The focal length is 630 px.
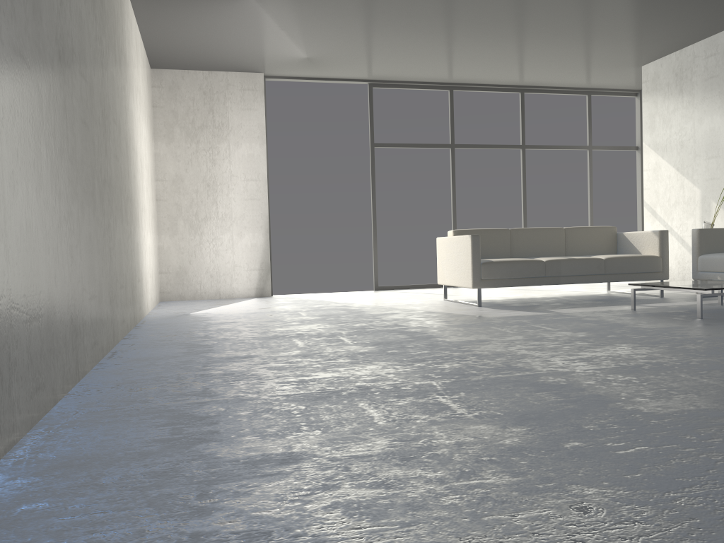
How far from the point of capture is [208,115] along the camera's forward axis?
6861 millimetres

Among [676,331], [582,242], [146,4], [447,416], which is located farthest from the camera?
[582,242]

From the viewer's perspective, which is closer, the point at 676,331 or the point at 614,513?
the point at 614,513

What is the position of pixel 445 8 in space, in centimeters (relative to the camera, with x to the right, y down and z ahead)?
(70, -221, 527)

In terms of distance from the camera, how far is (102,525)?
1143 millimetres

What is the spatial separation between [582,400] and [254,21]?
4617mm

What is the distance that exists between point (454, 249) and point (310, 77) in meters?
3.06

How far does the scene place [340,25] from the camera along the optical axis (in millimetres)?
5598

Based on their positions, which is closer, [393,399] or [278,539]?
[278,539]

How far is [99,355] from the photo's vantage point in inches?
117

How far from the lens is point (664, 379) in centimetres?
222

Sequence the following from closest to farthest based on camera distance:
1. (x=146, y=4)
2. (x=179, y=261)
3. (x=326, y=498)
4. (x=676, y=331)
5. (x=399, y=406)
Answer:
(x=326, y=498)
(x=399, y=406)
(x=676, y=331)
(x=146, y=4)
(x=179, y=261)

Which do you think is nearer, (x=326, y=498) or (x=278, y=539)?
(x=278, y=539)

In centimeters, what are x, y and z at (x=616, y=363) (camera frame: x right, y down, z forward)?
(103, 37, 255)

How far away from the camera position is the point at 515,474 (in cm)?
134

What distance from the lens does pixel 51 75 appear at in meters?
2.22

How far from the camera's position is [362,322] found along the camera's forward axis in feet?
13.9

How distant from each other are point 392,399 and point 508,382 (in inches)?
18.6

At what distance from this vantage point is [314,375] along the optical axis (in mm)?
2471

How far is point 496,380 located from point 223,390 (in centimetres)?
99

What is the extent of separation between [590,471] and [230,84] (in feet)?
21.0

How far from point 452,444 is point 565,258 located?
4075mm

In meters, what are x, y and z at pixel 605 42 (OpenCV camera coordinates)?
(2.43, -2.29, 6.27)
